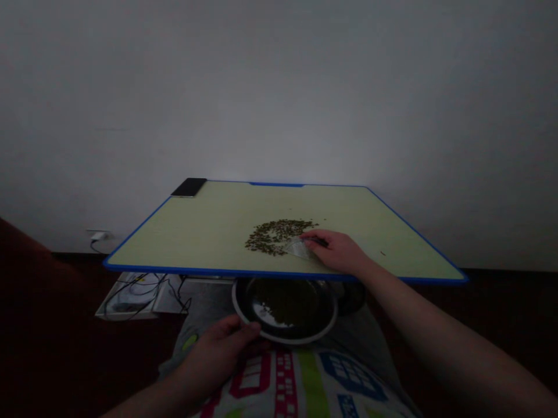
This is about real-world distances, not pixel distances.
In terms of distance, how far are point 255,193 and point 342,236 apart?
37.7cm

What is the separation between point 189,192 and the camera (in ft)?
1.776

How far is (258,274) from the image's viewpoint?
33.9cm

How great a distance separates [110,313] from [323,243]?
3.153 ft

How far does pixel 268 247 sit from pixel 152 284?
2.773 feet

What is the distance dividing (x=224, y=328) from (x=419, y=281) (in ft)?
0.996

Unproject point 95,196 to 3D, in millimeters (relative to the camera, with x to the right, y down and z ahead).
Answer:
(-827, -73, 754)

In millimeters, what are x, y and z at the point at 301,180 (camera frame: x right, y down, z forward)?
(74, -129, 647)

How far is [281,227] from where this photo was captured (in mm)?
427

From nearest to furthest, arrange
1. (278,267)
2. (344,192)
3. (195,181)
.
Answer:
1. (278,267)
2. (195,181)
3. (344,192)

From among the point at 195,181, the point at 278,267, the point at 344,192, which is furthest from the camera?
the point at 344,192

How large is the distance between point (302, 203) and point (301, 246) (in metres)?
0.322

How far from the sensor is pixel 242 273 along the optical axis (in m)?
0.337

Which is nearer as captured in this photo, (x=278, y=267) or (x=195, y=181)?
(x=278, y=267)

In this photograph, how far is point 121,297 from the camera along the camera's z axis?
2.503 feet

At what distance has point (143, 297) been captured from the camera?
2.583 feet

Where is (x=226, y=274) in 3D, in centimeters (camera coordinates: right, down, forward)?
(-9.8, 16.3, 33.6)

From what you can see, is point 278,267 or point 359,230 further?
point 359,230

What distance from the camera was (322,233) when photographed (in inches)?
13.37

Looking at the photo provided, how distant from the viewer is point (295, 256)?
0.354m

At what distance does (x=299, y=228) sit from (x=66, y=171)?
1.013 m

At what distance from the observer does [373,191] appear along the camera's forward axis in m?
0.664
